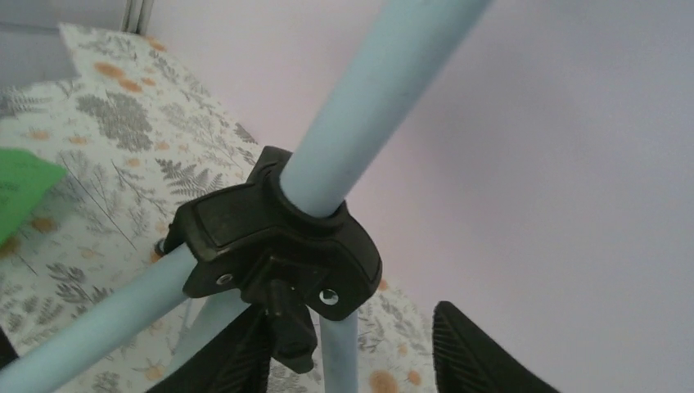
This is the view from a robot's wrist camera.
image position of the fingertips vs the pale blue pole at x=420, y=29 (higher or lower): lower
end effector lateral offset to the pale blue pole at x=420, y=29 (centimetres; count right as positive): 1.2
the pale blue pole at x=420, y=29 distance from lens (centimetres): 6.6
